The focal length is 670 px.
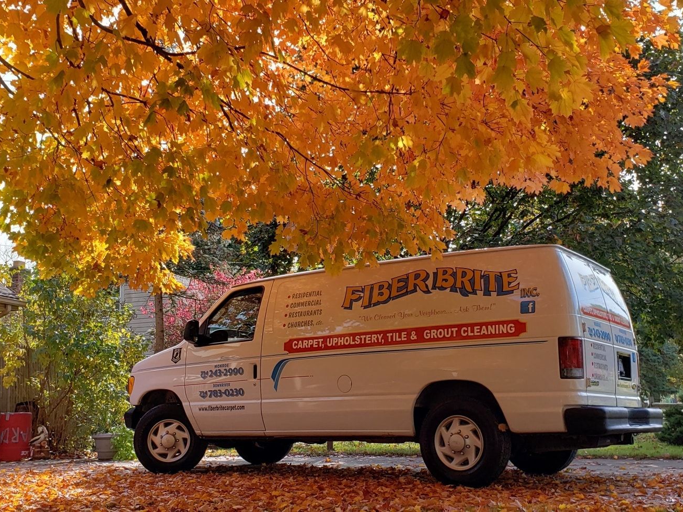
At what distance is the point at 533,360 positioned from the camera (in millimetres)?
6257

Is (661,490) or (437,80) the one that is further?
(661,490)

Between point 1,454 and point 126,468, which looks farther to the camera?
point 1,454

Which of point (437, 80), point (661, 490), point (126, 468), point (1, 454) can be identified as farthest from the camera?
point (1, 454)

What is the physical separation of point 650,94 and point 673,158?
17.1 feet

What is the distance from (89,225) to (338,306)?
3867 millimetres

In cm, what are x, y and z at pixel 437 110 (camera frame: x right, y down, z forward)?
(77, -118, 542)

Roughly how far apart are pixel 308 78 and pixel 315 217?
182 centimetres

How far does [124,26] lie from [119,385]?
373 inches

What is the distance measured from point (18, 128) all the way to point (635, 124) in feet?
20.9

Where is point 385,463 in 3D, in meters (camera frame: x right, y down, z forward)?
(0.63, 2.98, 9.64)

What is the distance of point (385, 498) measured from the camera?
20.7 ft

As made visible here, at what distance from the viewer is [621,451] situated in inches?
456

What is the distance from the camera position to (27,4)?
5.80 metres

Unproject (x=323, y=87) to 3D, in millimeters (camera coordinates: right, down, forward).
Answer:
(-206, -1903, 7573)

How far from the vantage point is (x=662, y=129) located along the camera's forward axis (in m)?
11.8

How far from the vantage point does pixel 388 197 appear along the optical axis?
699cm

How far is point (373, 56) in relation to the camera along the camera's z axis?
21.6ft

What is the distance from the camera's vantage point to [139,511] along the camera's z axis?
5.90 metres

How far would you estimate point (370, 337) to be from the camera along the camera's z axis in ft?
23.9

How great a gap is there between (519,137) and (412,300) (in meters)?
2.21

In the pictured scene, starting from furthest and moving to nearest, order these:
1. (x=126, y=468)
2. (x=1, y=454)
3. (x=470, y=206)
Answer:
(x=470, y=206) > (x=1, y=454) > (x=126, y=468)
